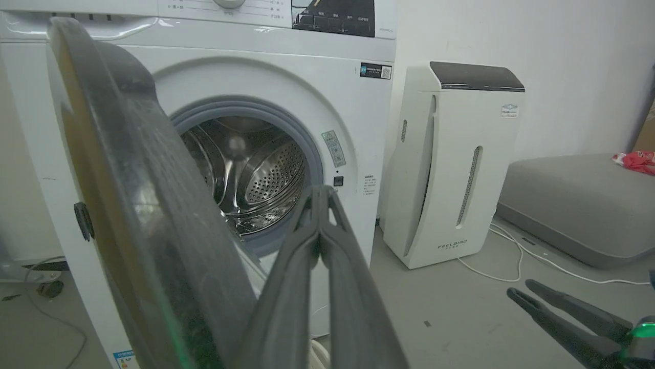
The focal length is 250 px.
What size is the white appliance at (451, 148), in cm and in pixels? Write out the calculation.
Physical size: about 74.3 cm
Opposite edges: (428, 264), (469, 64)
Apparent size = sqrt((469 - 428)^2 + (264 - 64)^2) = 204 px
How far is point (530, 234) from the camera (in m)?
1.243
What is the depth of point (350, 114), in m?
0.479
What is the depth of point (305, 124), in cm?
47.6
